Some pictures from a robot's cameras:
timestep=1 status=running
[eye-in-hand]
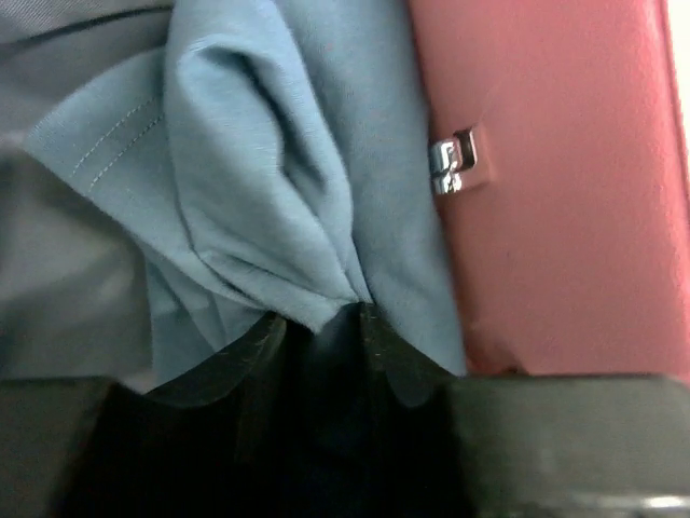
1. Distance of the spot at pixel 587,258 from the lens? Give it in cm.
9.8
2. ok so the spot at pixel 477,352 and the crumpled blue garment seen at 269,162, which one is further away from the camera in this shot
spot at pixel 477,352
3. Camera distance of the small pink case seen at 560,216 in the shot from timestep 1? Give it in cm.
9.9
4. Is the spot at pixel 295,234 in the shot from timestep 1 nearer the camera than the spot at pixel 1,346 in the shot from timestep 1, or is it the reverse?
spot at pixel 295,234 in the shot from timestep 1
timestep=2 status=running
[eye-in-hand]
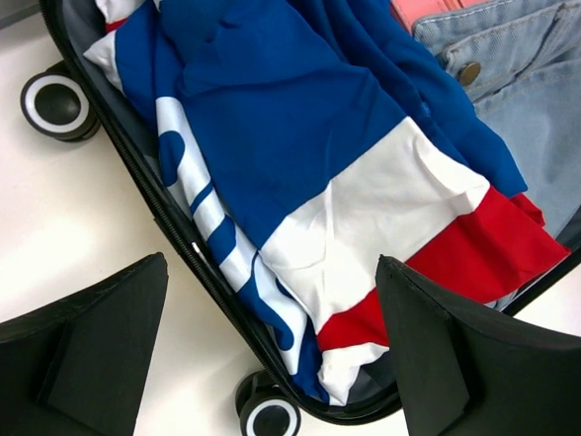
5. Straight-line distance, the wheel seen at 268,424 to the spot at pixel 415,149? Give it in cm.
26.8
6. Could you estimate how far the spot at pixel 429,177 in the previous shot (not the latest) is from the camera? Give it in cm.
12.2
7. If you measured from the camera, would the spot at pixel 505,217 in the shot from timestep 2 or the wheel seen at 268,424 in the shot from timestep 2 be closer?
spot at pixel 505,217 in the shot from timestep 2
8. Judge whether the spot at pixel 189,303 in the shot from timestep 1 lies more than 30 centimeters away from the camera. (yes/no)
No
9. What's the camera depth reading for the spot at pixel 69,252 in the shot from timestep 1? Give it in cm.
14.3
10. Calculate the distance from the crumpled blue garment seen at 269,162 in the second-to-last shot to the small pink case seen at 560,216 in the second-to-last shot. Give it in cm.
7.1
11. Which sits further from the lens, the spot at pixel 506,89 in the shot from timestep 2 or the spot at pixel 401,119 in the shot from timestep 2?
spot at pixel 506,89 in the shot from timestep 2
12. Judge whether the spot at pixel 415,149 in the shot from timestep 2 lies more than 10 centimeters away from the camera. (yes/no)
Yes
